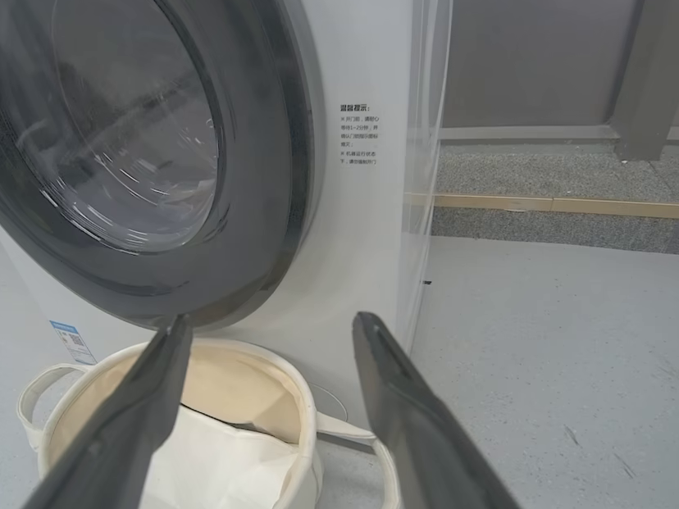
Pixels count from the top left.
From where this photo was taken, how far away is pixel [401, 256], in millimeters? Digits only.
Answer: 395
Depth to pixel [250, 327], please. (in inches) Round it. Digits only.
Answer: 19
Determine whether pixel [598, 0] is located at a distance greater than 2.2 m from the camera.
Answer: no
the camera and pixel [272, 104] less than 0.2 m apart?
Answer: no
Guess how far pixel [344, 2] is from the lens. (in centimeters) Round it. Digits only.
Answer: 28
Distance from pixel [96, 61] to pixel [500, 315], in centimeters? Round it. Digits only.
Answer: 78
